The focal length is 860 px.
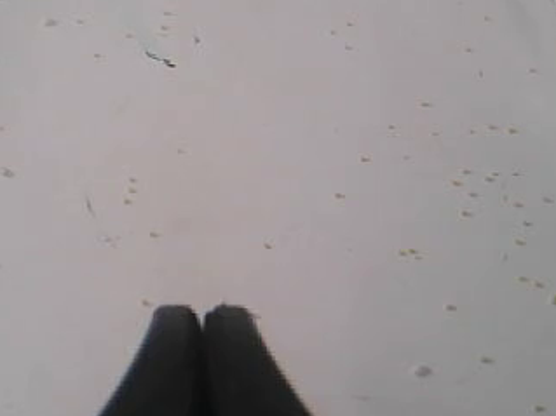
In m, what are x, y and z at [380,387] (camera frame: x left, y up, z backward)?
(-0.027, -0.048, -0.243)

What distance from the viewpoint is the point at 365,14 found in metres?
0.333

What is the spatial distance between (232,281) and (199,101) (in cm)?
7.5

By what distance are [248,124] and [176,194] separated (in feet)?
0.127

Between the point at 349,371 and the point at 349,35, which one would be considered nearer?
the point at 349,371

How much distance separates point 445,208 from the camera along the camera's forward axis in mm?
280

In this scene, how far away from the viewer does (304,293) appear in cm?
25.9

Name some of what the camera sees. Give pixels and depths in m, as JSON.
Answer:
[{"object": "desk", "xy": [157, 23], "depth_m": 0.328}]

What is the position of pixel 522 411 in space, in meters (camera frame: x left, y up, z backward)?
(-0.063, -0.053, -0.241)

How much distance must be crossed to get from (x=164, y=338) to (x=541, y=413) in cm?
16.2

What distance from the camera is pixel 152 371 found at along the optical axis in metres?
0.097

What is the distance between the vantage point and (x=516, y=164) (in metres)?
0.291

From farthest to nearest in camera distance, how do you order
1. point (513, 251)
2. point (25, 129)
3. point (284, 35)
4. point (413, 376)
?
point (284, 35), point (25, 129), point (513, 251), point (413, 376)

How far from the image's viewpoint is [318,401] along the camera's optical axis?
24.0 centimetres

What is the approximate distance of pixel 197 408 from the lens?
9.2cm

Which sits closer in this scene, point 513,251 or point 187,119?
point 513,251

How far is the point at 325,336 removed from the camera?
0.824 feet

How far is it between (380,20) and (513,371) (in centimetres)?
14.6
